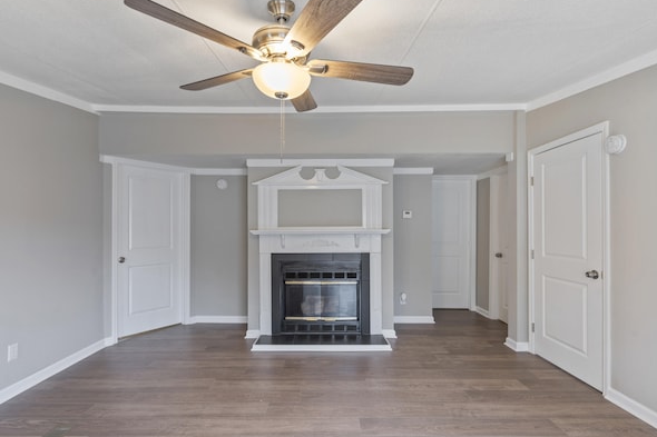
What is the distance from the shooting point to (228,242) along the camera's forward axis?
4316 mm

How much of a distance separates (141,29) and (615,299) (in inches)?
141

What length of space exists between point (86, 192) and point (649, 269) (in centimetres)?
453

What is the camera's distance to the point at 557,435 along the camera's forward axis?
6.84ft

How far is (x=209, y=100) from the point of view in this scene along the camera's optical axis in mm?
3140

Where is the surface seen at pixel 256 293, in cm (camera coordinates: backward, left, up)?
(-376, 80, -83)

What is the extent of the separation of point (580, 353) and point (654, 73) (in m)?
2.08

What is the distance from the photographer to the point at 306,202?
380cm

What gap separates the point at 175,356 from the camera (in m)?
3.22

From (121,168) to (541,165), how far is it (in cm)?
419

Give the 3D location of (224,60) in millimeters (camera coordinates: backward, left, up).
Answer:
(-2356, 724, 1095)

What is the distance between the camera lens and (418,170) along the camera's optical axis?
4.36m

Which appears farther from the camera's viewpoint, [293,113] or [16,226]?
[293,113]

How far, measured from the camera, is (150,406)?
7.69 feet

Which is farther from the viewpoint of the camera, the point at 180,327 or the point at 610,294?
the point at 180,327

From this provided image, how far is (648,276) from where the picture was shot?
2253mm

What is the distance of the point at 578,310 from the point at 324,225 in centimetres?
238

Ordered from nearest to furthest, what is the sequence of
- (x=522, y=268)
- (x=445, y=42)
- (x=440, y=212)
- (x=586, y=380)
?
1. (x=445, y=42)
2. (x=586, y=380)
3. (x=522, y=268)
4. (x=440, y=212)

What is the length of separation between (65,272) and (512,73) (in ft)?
13.3

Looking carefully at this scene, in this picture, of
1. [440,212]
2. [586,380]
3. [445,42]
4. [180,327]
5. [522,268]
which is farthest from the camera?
[440,212]

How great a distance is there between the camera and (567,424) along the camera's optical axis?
220cm

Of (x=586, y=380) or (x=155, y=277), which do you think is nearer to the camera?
(x=586, y=380)

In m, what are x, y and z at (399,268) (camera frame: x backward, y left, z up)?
(-4.39, -0.90, -0.64)
